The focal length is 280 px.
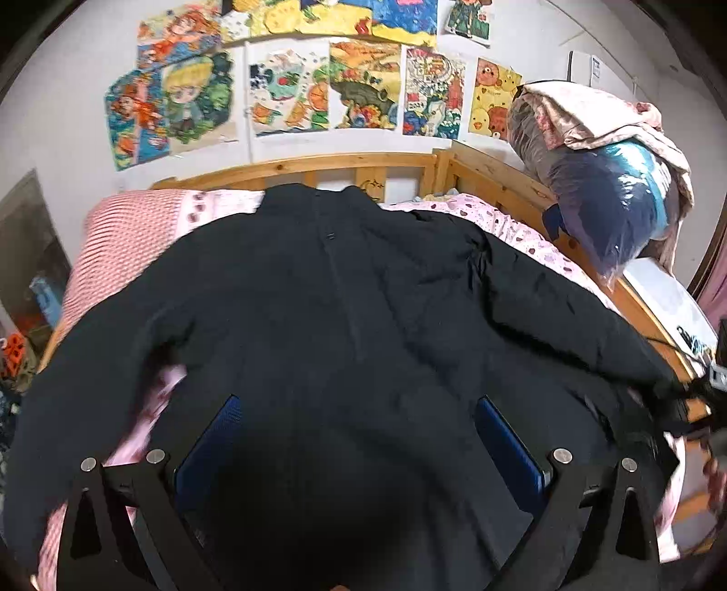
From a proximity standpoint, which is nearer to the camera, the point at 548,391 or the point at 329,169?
the point at 548,391

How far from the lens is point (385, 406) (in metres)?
0.226

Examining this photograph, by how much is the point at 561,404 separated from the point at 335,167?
3.081 ft

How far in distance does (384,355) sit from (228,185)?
34.28 inches

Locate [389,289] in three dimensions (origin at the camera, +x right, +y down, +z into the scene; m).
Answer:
(0.037, -0.031, 0.350)

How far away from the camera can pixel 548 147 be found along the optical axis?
1.394 feet

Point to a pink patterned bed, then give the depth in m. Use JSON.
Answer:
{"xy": [127, 237], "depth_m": 0.309}

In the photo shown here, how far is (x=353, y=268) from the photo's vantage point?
0.352 metres

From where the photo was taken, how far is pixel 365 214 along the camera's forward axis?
0.420 meters

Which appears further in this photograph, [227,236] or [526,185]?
[526,185]

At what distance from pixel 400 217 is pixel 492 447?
39.6 cm

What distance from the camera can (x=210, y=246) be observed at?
0.330 m

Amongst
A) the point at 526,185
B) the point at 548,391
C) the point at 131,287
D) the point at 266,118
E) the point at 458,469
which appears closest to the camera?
the point at 458,469

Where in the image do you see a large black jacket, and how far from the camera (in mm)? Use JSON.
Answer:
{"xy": [346, 318], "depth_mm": 281}

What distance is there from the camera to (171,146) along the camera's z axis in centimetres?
67.3

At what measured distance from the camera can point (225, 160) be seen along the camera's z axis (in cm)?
79.1

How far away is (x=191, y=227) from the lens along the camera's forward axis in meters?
0.381

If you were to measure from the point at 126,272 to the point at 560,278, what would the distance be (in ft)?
2.139

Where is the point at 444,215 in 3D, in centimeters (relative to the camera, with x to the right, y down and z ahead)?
(14.7, -17.0, 44.8)
